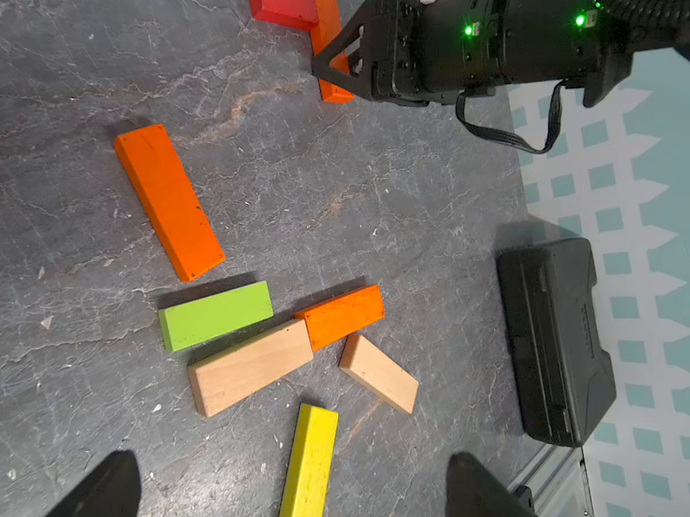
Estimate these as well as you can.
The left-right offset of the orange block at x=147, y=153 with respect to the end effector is 0.083 metres left.
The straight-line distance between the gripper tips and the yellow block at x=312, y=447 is 0.199 metres.
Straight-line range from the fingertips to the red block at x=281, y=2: 0.324 metres.
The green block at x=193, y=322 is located 0.153 metres from the end effector's fingertips.
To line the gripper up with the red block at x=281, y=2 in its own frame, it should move 0.005 metres left and 0.118 metres up.
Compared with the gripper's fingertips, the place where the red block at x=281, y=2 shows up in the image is higher.
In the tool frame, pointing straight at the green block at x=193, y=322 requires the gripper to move down.
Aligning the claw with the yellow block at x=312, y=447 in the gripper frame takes 0.018 metres right and 0.152 metres down.
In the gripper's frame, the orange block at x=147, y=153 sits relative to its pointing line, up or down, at 0.035 metres up.
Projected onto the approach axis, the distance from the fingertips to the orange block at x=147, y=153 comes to 0.167 metres.
